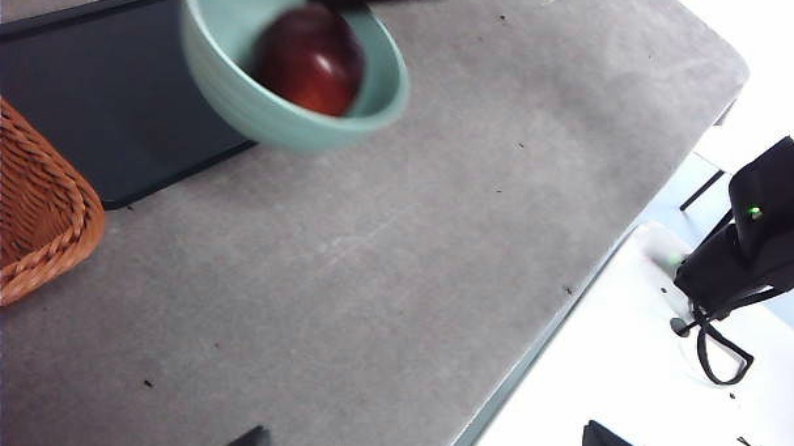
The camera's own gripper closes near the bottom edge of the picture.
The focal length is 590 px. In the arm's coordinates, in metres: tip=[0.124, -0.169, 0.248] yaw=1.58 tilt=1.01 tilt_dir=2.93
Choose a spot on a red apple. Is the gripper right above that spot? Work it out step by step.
Red apple: pixel (309, 54)
Where the gripper would land: below the image
Gap right in the image ~ -0.038 m
Gap up in the image ~ 0.279 m
Image right, in the arm's axes = (cos(yaw), sin(yaw)) = (cos(1.58), sin(1.58)) = (-0.009, 1.000)
Image up, in the arm's axes = (-sin(yaw), cos(yaw)) = (-1.000, -0.009)
Move = gap right * image right + gap up * image up = -0.038 * (-0.009, 1.000) + 0.279 * (-1.000, -0.009) = (-0.279, -0.041) m
Goal = tip + move = (0.124, -0.169) + (-0.279, -0.041) = (-0.155, -0.210) m
Length of the move = sqrt((-0.279)**2 + (-0.041)**2) = 0.282 m
Lined up (within 0.02 m)? 0.282 >= 0.02, so no
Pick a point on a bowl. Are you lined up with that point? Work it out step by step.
Bowl: pixel (285, 123)
Where the gripper would land: below the image
Gap right in the image ~ -0.045 m
Gap up in the image ~ 0.229 m
Image right, in the arm's axes = (cos(yaw), sin(yaw)) = (cos(1.58), sin(1.58)) = (-0.009, 1.000)
Image up, in the arm's axes = (-sin(yaw), cos(yaw)) = (-1.000, -0.009)
Move = gap right * image right + gap up * image up = -0.045 * (-0.009, 1.000) + 0.229 * (-1.000, -0.009) = (-0.229, -0.047) m
Goal = tip + move = (0.124, -0.169) + (-0.229, -0.047) = (-0.105, -0.216) m
Length of the move = sqrt((-0.229)**2 + (-0.047)**2) = 0.234 m
Lined up (within 0.02 m)? 0.234 >= 0.02, so no
